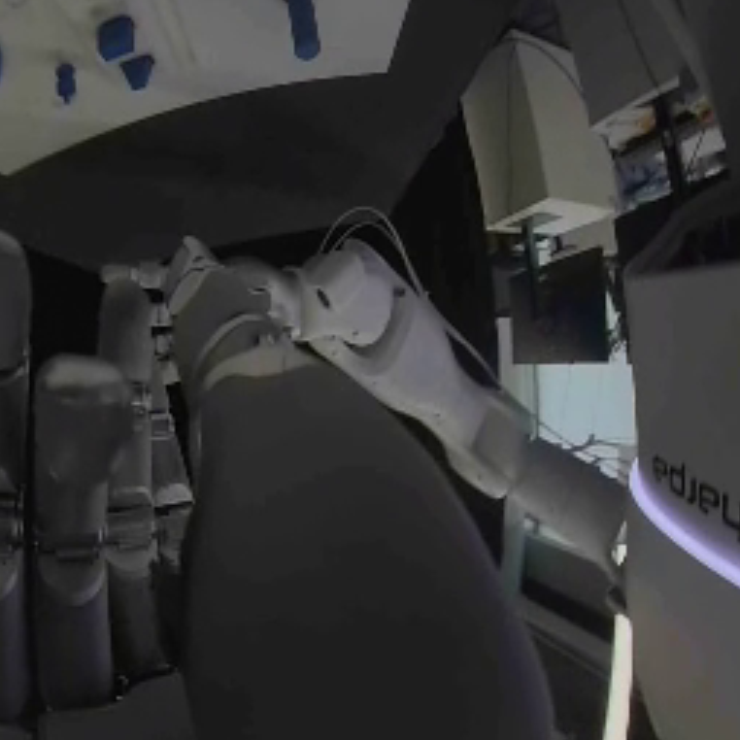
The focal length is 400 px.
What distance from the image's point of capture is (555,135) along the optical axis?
1472 millimetres

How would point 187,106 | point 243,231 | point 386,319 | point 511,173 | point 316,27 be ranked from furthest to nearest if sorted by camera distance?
point 511,173 → point 243,231 → point 386,319 → point 187,106 → point 316,27

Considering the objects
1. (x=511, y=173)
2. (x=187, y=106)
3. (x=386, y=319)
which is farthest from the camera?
(x=511, y=173)

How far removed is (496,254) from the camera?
258.1 cm

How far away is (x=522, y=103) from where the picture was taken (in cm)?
146.9

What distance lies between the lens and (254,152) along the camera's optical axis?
42.2cm

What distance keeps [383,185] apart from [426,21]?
31.6 cm

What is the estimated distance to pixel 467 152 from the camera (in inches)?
61.27

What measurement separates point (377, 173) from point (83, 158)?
38.3 cm

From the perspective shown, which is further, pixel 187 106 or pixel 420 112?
pixel 420 112

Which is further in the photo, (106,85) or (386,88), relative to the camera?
(386,88)

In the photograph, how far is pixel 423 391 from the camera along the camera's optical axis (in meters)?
0.566

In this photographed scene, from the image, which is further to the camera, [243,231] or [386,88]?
[243,231]

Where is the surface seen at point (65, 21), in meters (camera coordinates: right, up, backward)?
(-0.166, 0.187, -0.161)

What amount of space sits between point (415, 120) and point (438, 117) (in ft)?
0.090

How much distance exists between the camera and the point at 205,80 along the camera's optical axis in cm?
27.4

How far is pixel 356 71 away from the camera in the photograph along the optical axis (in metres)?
0.327

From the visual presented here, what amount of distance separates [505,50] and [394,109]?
4.868 feet

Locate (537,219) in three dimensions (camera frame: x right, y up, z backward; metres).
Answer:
(0.766, 0.532, -1.713)

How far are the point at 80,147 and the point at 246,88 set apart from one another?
168 millimetres

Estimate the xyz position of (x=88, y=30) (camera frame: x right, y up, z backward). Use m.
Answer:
(-0.160, 0.188, -0.177)

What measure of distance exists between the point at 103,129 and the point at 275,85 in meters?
0.160

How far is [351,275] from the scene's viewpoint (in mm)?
462
